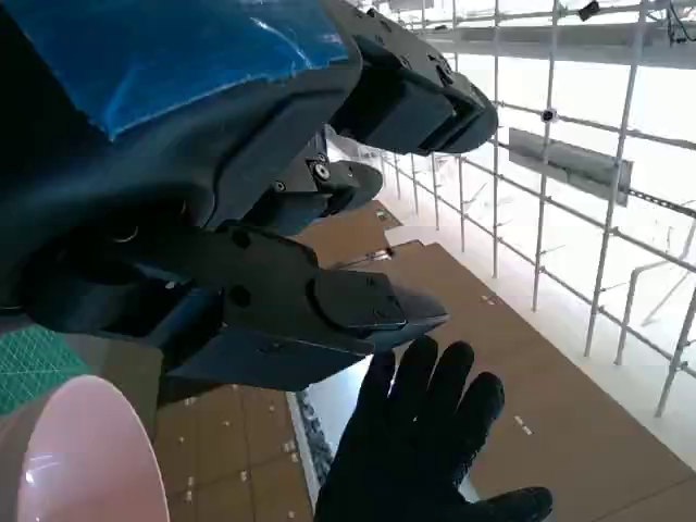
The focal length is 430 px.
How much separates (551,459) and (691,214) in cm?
153.5

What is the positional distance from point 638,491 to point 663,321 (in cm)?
115.1

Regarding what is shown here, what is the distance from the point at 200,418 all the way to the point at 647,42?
333.0 cm

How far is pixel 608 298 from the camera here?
9.831 ft

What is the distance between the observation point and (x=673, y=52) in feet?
6.74

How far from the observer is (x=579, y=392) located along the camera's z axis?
2525mm

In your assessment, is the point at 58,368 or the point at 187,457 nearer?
the point at 58,368

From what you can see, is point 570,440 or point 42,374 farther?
point 570,440

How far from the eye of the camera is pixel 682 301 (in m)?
2.53

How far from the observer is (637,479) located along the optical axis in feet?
6.75

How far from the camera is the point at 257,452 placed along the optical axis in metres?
2.50

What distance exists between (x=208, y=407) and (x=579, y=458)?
222.3cm

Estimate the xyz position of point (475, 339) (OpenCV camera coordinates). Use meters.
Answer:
(0.907, 0.534, 2.992)

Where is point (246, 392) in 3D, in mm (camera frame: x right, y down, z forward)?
(-685, 877, 2910)

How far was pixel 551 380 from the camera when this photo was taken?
2.62m

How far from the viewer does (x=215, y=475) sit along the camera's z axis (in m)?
2.40

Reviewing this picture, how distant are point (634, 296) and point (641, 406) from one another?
0.70 meters

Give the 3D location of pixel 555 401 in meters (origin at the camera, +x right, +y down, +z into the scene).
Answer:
(1.226, 0.812, 2.489)

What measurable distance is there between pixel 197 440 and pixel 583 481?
84.99 inches

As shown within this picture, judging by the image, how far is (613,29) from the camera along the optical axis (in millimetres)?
2320
